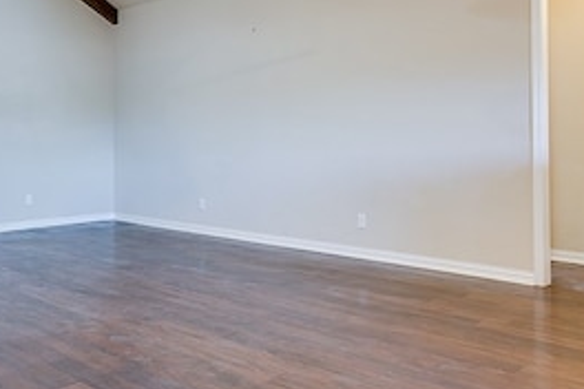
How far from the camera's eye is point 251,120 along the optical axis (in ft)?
22.6

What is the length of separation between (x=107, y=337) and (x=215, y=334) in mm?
608

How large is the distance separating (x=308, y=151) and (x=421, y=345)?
3.01 metres

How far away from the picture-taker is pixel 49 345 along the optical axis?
133 inches

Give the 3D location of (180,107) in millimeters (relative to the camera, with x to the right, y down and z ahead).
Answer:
(-1343, -1040, 7526)

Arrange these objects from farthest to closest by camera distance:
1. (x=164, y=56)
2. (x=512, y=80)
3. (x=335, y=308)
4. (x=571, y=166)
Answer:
(x=164, y=56) → (x=571, y=166) → (x=512, y=80) → (x=335, y=308)

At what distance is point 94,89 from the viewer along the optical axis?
799 cm

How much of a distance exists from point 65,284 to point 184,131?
3140 millimetres

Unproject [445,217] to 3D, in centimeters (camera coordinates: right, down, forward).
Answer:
(120, 16, 574)

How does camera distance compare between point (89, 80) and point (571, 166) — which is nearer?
point (571, 166)

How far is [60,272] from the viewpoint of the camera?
5.10m

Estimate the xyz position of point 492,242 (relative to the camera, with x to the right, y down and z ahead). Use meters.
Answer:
(1.49, 0.34, 5.54)

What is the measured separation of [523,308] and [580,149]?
7.04ft

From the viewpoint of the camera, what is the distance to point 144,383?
2.97m

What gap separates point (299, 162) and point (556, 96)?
7.62 feet

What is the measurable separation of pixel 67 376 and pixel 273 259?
317 cm

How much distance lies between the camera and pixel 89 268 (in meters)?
5.31

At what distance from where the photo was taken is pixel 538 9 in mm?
5129

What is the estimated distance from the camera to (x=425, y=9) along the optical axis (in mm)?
5647

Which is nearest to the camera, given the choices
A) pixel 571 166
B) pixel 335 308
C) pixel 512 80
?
pixel 335 308

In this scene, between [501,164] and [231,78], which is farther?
[231,78]

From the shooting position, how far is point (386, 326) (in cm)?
409
